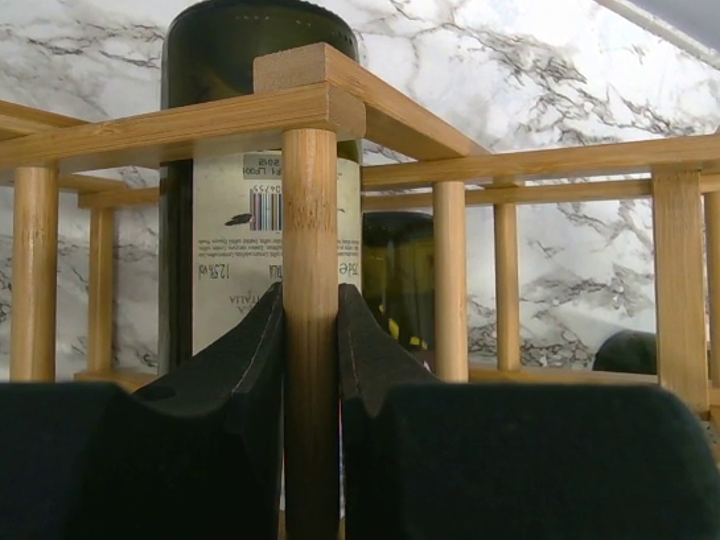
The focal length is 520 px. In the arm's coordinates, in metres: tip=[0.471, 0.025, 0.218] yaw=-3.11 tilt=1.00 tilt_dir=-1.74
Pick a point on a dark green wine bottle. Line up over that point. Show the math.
Dark green wine bottle: at (221, 202)
Spot straight below the gripper: (236, 286)
Gap right in the picture ≈ -0.025 m
Gap up in the picture ≈ 0.029 m
Picture right, in the arm's axes = (cos(yaw), sin(yaw)) = (cos(-3.11), sin(-3.11)) = (-1.000, -0.032)
Picture up, in the arm's axes = (-sin(yaw), cos(yaw)) = (0.032, -1.000)
Move = gap right · picture right + gap up · picture up = -0.025 · (-1.000, -0.032) + 0.029 · (0.032, -1.000) = (0.026, -0.028) m
Target = tip + move = (0.471, 0.025) + (0.026, -0.028) = (0.497, -0.003) m
Length of the move = √(0.026² + (-0.028)²) = 0.038 m
Lined up before the move (within 0.02 m)? 0.038 ≥ 0.02, so no
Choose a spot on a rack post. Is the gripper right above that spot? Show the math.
Rack post: at (33, 266)
Spot straight below the gripper: (236, 286)
Gap right in the picture ≈ -0.083 m
Gap up in the picture ≈ 0.009 m
Picture right, in the arm's axes = (cos(yaw), sin(yaw)) = (cos(-3.11), sin(-3.11)) = (-1.000, -0.032)
Picture up, in the arm's axes = (-sin(yaw), cos(yaw)) = (0.032, -1.000)
Move = gap right · picture right + gap up · picture up = -0.083 · (-1.000, -0.032) + 0.009 · (0.032, -1.000) = (0.083, -0.006) m
Target = tip + move = (0.471, 0.025) + (0.083, -0.006) = (0.554, 0.019) m
Length of the move = √(0.083² + (-0.006)²) = 0.083 m
Lined up (within 0.02 m)? 0.083 ≥ 0.02, so no
